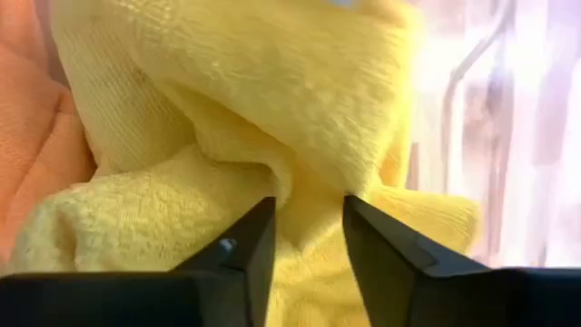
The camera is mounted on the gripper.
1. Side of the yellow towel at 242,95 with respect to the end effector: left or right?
My answer: left.
